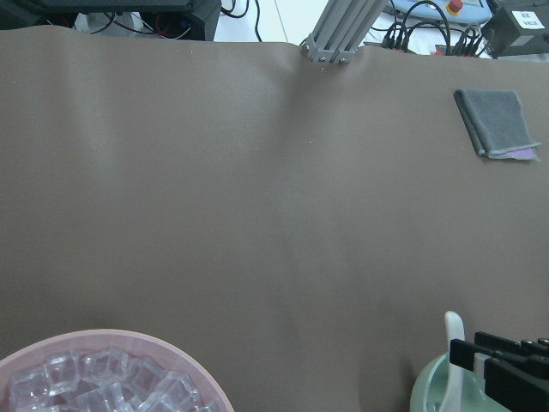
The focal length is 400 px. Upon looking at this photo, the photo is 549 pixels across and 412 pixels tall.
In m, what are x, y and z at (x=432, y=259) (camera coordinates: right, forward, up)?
(0.198, 0.502, -0.064)

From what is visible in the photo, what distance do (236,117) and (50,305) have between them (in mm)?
283

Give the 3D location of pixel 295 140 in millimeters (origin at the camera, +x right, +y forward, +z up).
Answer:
(26, 503, 86)

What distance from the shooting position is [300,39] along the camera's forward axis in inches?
28.67

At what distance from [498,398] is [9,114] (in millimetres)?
487

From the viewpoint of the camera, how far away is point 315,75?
0.555 m

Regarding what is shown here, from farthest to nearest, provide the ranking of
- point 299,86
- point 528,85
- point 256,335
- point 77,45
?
point 528,85, point 299,86, point 77,45, point 256,335

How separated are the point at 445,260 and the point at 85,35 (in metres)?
0.514

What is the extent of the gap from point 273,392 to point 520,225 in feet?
1.418

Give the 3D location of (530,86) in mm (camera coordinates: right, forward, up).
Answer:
(462, 717, 221)

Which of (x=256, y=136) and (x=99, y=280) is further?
(x=256, y=136)

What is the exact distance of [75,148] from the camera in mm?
409

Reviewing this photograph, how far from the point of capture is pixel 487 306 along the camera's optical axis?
0.501m

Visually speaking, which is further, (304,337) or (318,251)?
(318,251)

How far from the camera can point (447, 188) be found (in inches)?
21.90

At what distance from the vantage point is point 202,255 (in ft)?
1.345

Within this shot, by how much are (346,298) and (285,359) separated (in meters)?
0.097

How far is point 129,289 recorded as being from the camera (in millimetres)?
376

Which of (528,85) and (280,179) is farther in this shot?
(528,85)

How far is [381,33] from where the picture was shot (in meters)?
0.772

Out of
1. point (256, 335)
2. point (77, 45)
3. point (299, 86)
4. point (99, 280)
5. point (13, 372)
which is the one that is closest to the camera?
point (13, 372)

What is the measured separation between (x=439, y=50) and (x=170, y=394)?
2.628ft

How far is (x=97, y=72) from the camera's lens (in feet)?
1.474
